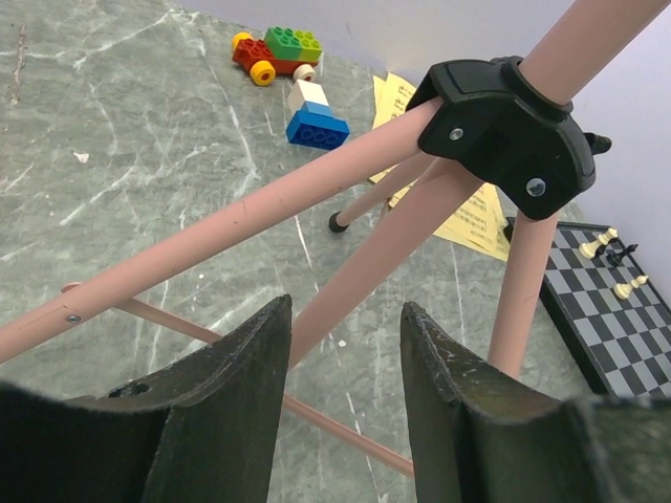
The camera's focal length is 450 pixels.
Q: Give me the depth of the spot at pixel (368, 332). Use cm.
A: I'd say 40.8 centimeters.
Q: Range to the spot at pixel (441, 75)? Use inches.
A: I'd estimate 5.1 inches.
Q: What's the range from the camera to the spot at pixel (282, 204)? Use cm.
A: The spot at pixel (282, 204) sits about 15.1 centimeters away.
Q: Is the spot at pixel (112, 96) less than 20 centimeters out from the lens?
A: No
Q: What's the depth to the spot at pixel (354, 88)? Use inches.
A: 25.4 inches, roughly.
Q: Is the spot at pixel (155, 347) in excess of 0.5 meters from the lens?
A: No
